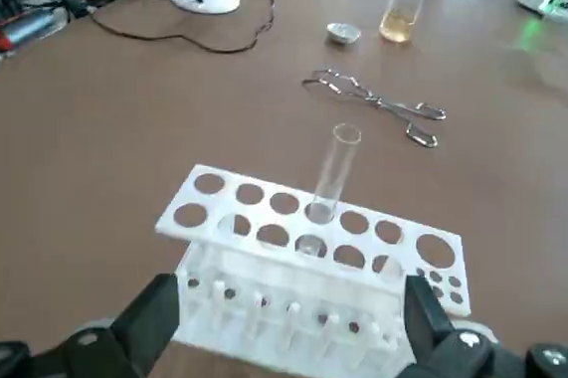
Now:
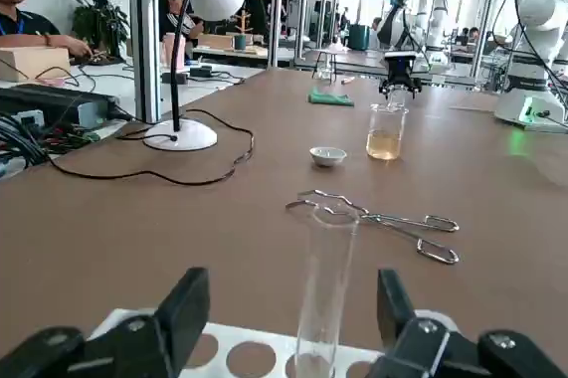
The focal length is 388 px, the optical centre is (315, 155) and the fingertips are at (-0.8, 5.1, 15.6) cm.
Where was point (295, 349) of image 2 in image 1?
[313, 200]
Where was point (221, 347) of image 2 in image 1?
[264, 195]
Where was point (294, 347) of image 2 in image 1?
[312, 199]
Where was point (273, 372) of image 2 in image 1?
[297, 211]
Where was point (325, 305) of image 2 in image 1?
[335, 178]
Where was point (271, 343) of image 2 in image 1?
[296, 195]
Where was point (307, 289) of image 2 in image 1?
[325, 166]
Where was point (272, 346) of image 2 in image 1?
[297, 197]
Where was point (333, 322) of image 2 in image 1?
[338, 191]
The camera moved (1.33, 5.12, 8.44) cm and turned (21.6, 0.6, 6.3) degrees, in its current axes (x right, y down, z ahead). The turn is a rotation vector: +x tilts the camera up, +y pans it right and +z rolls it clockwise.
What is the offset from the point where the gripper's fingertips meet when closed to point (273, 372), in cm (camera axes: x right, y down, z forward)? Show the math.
Match in image 1: (297, 211)
Lens distortion: small
Corrected for the turn = (297, 211) rotated by (-21.6, -0.6, -6.3) degrees = (306, 379)
Parallax in x = 306 - 273 = 33 px
Pixels from centre = 306 - 315 = -9 px
Depth = (focal length * move right - pixels from centre * move ahead) / parallax = (388 * 1.33 - (-9) * 8.44) / 33 = (516.04 - (-75.96)) / 33 = 592 / 33 = 17.9 cm
Right of the camera = (x - centre x) * depth / focal length = (273 - 315) * 17.9 / 388 = -1.9 cm
Down from the camera = (y - centre y) * depth / focal length = (372 - 155) * 17.9 / 388 = 10.0 cm
From the fingertips = (right, down, depth) - fingertips = (-1.9, 10.0, 17.9) - (-0.8, 5.1, 15.6) = (-1.1, 4.9, 2.3) cm
If I closed now, would that point be between the fingertips? no
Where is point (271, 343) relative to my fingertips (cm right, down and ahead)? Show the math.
Match in image 1: (296, 195)
Lens distortion: small
Corrected for the turn = (296, 195) rotated by (-21.6, -0.6, -6.3) degrees = (303, 359)
Parallax in x = 303 - 271 = 32 px
Pixels from centre = 303 - 315 = -12 px
Depth = (focal length * move right - pixels from centre * move ahead) / parallax = (388 * 1.33 - (-12) * 8.44) / 32 = (516.04 - (-101.28)) / 32 = 617.32 / 32 = 19.3 cm
Right of the camera = (x - centre x) * depth / focal length = (271 - 315) * 19.3 / 388 = -2.2 cm
Down from the camera = (y - centre y) * depth / focal length = (343 - 155) * 19.3 / 388 = 9.4 cm
From the fingertips = (right, down, depth) - fingertips = (-2.2, 9.4, 19.3) - (-0.8, 5.1, 15.6) = (-1.4, 4.3, 3.7) cm
If I closed now, would that point be between the fingertips? no
